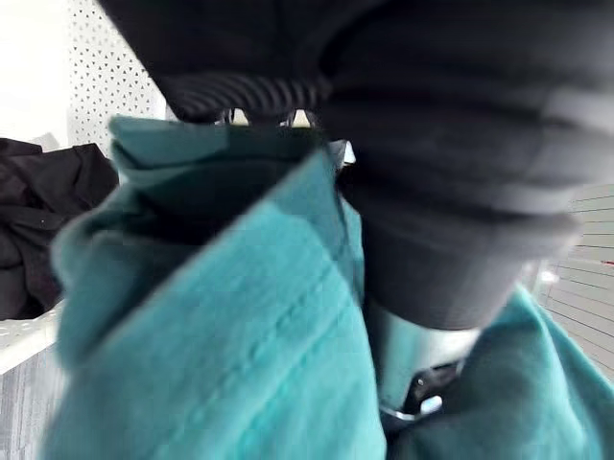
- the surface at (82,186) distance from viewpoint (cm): 33.8
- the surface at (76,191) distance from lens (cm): 33.3
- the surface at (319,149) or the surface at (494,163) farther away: surface at (319,149)
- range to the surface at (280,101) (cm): 6.8
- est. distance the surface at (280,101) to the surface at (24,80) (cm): 43.4
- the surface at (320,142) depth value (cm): 7.0
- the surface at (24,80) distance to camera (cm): 32.4
